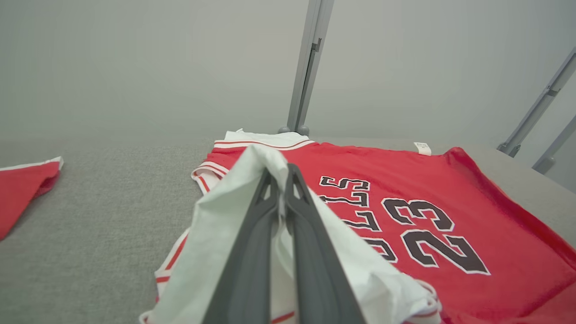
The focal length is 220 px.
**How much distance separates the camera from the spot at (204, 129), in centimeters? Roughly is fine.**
65 cm

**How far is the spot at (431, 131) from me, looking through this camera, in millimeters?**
867 mm

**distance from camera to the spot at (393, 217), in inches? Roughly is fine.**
10 in

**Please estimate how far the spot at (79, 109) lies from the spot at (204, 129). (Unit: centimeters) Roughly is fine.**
31 cm

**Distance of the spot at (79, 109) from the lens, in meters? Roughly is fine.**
0.54 m

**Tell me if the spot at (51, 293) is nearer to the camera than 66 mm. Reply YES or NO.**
NO

